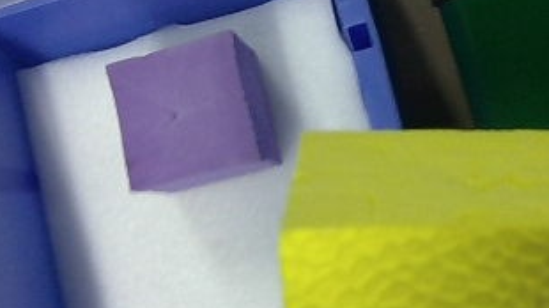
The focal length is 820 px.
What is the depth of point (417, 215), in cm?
12.1
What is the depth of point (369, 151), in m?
0.149
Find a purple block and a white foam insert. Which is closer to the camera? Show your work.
Purple block: at (195, 115), depth ≈ 36.4 cm
White foam insert: at (170, 275), depth ≈ 41.5 cm
Comparison: 36.4 < 41.5
Closer to the camera: purple block
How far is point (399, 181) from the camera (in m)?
0.135
